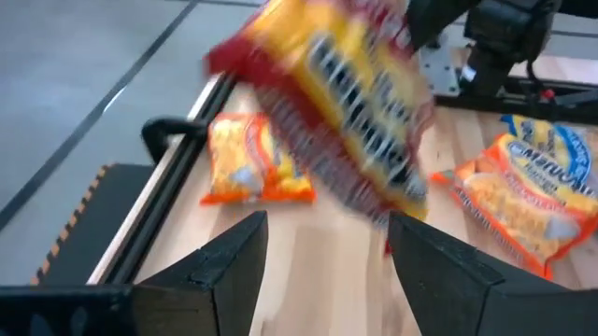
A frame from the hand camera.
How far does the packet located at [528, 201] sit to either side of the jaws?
8.4 inches right
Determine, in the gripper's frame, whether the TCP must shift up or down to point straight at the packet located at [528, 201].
down
